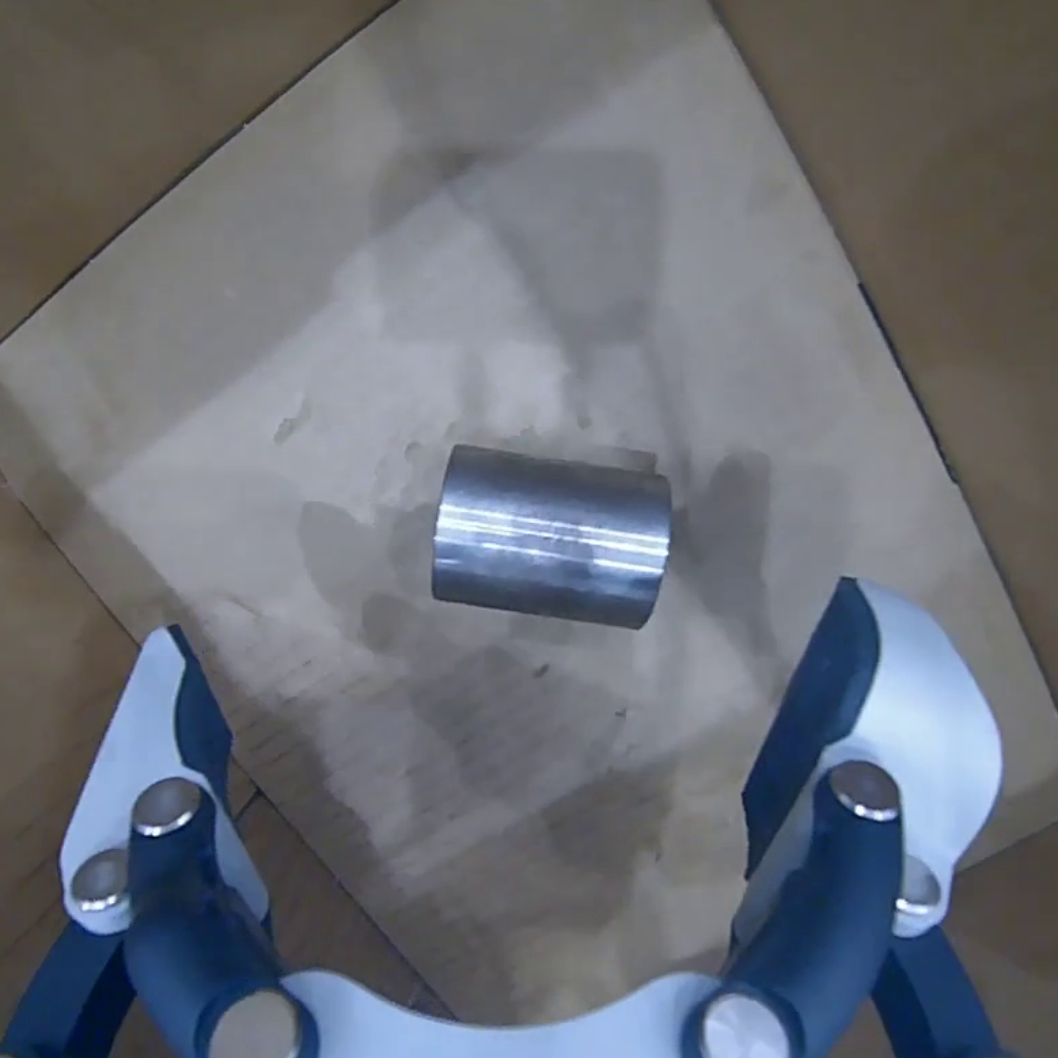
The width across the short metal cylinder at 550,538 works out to 33 mm.
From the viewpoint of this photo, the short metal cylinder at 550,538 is 131 mm away.
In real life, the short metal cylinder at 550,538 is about 47 mm long.
